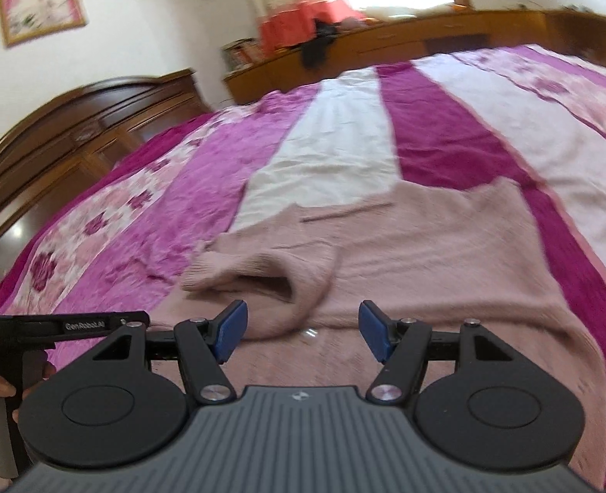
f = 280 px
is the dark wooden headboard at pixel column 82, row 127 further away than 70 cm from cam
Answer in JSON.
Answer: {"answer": true}
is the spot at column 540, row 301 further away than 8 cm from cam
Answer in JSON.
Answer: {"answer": true}
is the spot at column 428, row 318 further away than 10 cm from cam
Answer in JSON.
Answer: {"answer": true}
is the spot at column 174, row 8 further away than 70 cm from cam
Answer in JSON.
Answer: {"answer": true}
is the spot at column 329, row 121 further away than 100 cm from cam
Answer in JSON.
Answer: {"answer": false}
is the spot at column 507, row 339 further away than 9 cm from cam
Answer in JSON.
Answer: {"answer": true}
